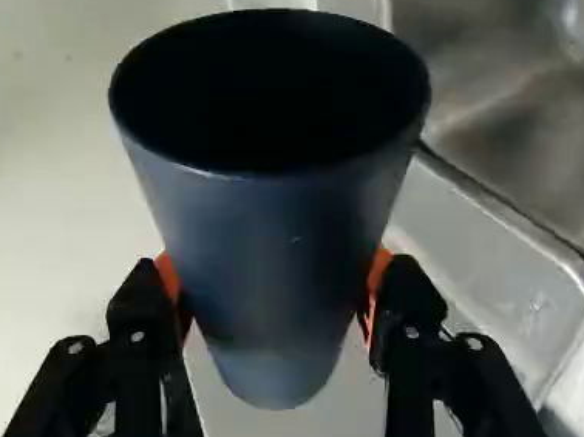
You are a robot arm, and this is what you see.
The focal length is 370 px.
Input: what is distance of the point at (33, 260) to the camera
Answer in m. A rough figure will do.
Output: Around 0.46 m
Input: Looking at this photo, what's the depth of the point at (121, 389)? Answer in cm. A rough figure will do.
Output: Around 11 cm
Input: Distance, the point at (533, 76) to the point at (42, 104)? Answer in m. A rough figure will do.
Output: Around 0.47 m
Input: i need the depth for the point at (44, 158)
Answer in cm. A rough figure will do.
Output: Around 39 cm
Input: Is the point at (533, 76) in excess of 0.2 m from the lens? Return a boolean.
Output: True
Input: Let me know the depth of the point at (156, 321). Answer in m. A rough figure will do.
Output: Around 0.13 m
